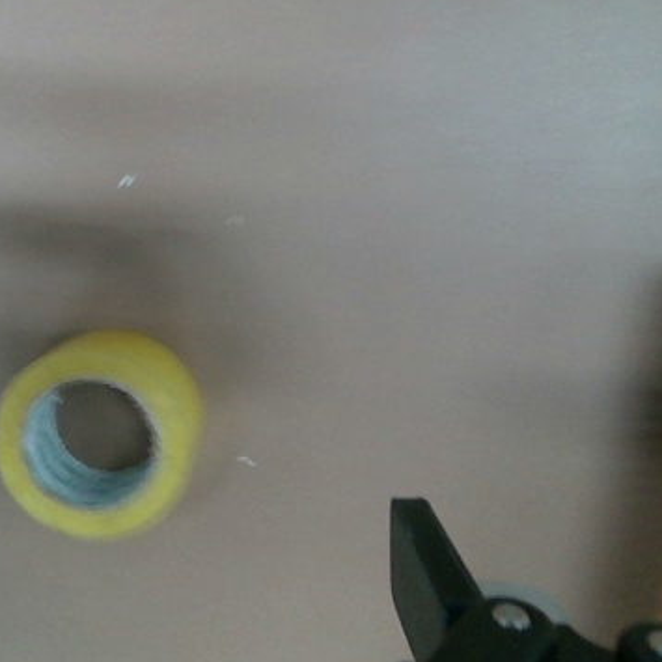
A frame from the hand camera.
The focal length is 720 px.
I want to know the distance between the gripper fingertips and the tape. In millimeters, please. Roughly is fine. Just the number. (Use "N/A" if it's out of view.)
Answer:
218
